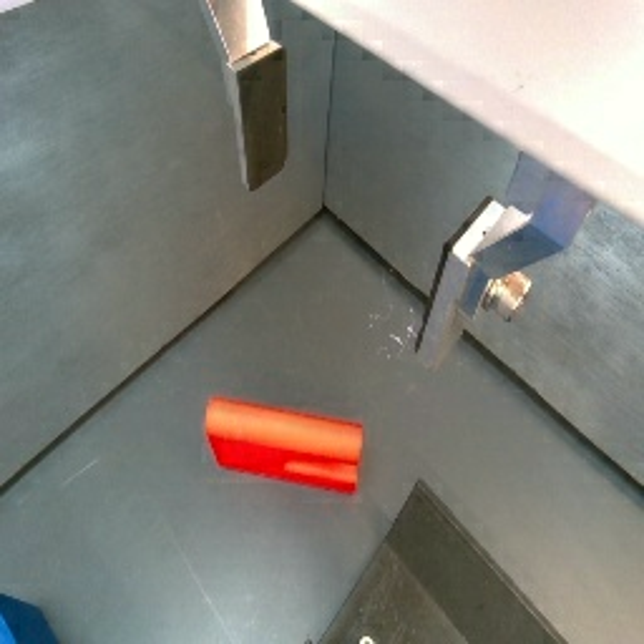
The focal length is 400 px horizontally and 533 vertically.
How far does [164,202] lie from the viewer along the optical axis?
326 mm

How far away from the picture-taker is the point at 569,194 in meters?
0.087

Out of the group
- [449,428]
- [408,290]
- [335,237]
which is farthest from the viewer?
[335,237]

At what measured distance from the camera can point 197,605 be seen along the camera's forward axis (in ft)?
0.819

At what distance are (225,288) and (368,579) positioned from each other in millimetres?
215

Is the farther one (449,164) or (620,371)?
(449,164)

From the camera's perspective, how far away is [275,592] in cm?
25.3

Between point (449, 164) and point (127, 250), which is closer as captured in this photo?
point (127, 250)

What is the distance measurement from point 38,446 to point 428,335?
29.6cm

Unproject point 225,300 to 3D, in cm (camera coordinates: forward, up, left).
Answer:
(36.3, 1.7, 8.2)

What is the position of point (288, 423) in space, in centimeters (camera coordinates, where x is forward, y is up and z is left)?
(24.9, -4.7, 1.7)

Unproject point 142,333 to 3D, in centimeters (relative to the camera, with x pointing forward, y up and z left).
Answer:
(32.2, -0.5, 14.1)

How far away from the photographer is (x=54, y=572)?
0.848 feet

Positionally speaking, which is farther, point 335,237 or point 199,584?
point 335,237

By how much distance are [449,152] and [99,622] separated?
0.372 metres

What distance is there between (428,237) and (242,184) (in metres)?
0.172

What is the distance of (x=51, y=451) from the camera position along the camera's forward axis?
11.66 inches

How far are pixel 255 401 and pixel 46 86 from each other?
230 millimetres

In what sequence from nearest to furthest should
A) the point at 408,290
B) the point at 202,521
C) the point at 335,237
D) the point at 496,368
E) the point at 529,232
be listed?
the point at 529,232 → the point at 202,521 → the point at 496,368 → the point at 408,290 → the point at 335,237

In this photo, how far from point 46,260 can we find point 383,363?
26.5cm

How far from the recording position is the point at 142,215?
0.317 m

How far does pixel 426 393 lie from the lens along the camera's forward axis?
32.0 cm

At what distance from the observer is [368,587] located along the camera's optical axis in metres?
0.249
